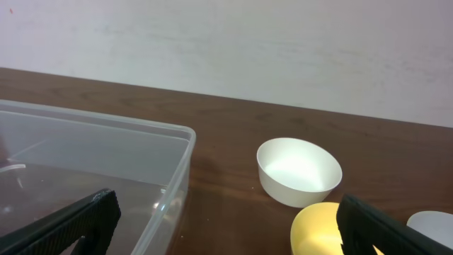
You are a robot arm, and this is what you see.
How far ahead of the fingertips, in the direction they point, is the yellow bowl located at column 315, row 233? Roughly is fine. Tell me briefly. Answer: Around 12cm to go.
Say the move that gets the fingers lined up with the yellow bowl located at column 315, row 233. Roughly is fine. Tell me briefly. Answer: 11cm right and 16cm down in the end effector's frame.
